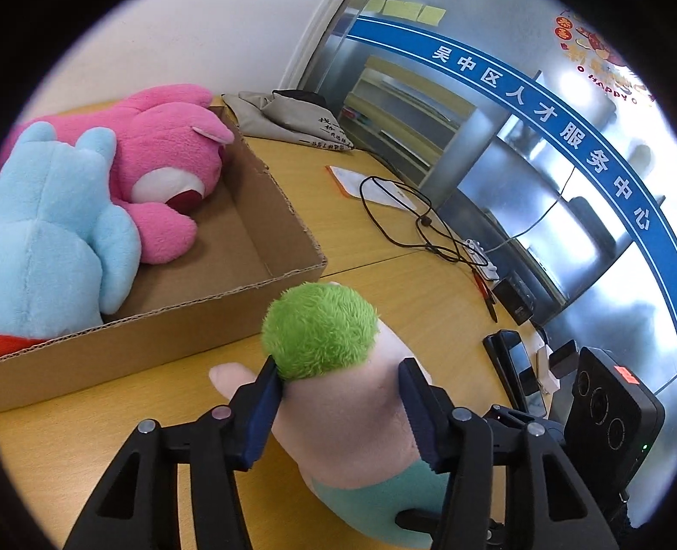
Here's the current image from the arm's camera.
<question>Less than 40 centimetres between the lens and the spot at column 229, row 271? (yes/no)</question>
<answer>yes</answer>
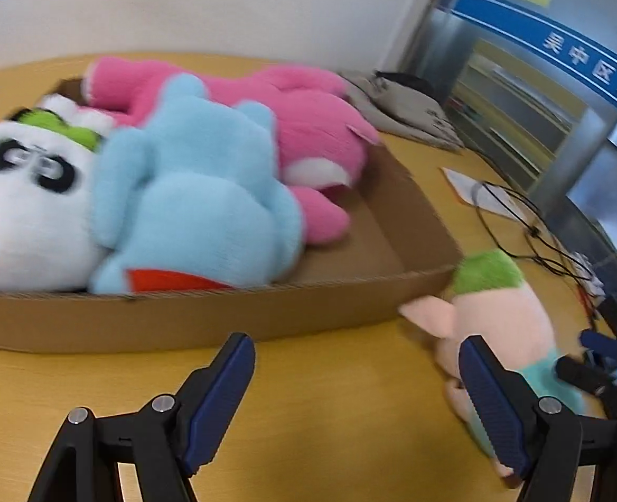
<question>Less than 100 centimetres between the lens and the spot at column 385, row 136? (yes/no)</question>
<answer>yes</answer>
